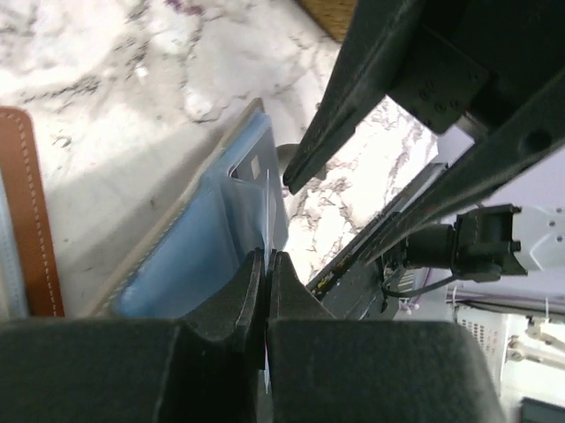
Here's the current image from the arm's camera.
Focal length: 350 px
1. Check: pixel <169, 73> nearer than 0.11 meters to camera? True or false?
false
2. Check: pixel <154, 186> nearer than 0.1 meters to camera? True or false?
false
3. Check: pixel <429, 121> nearer than 0.09 meters to camera? True or false?
false
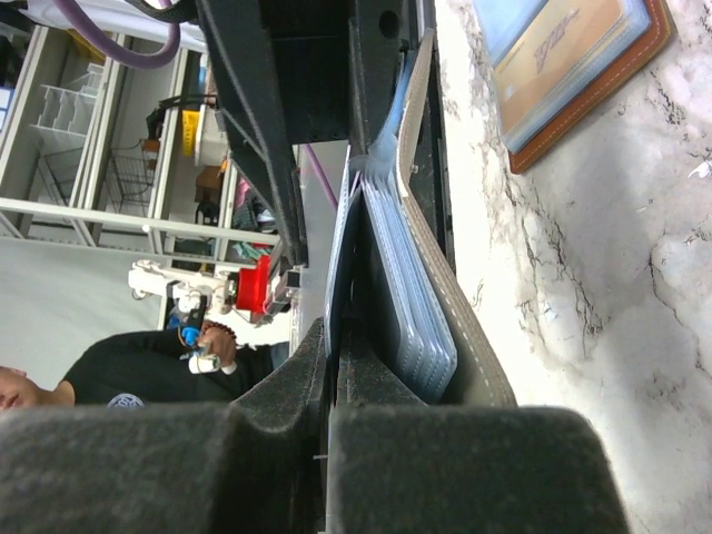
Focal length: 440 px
4. Check: pixel <81, 147> nearer than 1 meter to camera? True or false?
false
5. Check: pixel <371, 346> nearer than 0.049 meters to camera? True or false?
false
6. Check: pixel <686, 68> nearer than 0.07 meters to camera? True or false?
false
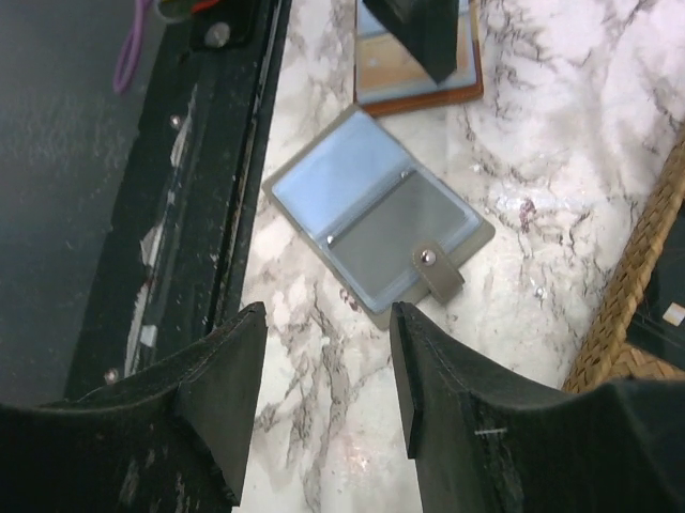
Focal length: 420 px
7. Check: pixel <508, 109> nearer than 0.58 meters to camera? True or false?
true
8. Check: pixel <26, 367> nearer than 0.8 meters to camera? True or false?
true
9. Check: pixel <619, 193> nearer than 0.6 meters to camera? True or false?
true
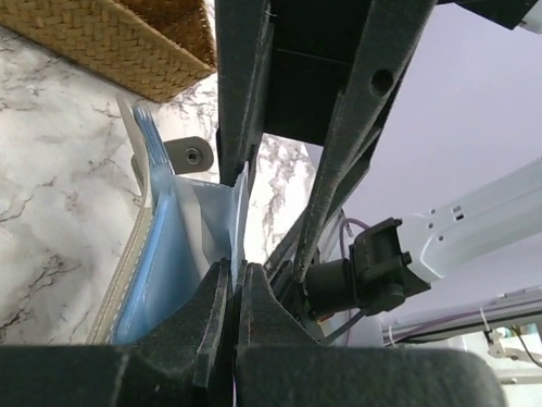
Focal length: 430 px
10. Check: pixel <187, 186> nearer than 0.07 meters to camera? True or false?
false
11. Check: pixel <32, 133> nearer than 0.6 meters to camera? True or false?
true
12. Check: pixel <35, 59> nearer than 0.49 meters to camera? True or false?
true
